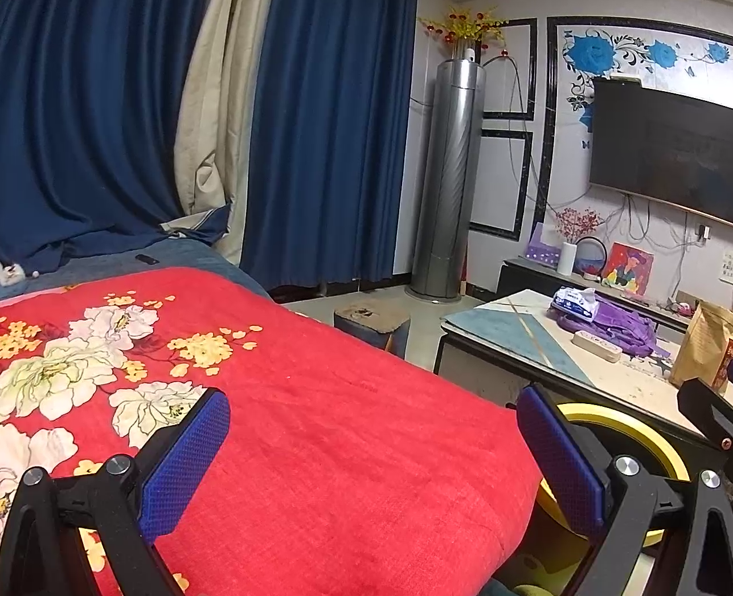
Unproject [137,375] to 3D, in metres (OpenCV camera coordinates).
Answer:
(-0.244, 0.082, 0.310)

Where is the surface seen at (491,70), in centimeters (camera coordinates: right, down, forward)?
(97.6, -177.7, 220.1)

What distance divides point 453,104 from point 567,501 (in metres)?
2.575

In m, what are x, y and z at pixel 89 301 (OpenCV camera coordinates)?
(-0.446, 0.006, 0.434)

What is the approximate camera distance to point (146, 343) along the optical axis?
378 millimetres

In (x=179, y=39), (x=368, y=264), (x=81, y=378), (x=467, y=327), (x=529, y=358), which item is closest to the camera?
(x=81, y=378)

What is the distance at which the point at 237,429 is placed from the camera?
27.1 centimetres

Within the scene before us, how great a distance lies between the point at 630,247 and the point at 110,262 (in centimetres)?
268.2

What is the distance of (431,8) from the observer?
2068 mm

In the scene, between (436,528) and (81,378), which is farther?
(81,378)

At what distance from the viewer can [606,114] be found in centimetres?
161.1

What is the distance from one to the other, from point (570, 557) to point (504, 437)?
0.200 m

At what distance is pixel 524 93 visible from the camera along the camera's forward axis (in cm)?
206.8

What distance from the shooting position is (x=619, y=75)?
1.497 metres

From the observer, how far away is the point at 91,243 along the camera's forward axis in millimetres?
1129

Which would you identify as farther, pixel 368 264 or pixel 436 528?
pixel 368 264

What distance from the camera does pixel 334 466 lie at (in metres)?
0.245

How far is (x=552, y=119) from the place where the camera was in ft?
6.478

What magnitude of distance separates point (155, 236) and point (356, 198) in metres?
1.280

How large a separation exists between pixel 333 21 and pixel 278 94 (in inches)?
25.16

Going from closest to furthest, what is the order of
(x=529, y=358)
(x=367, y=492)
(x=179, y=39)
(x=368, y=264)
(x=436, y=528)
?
1. (x=436, y=528)
2. (x=367, y=492)
3. (x=529, y=358)
4. (x=179, y=39)
5. (x=368, y=264)

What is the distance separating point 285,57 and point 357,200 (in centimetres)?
102.8
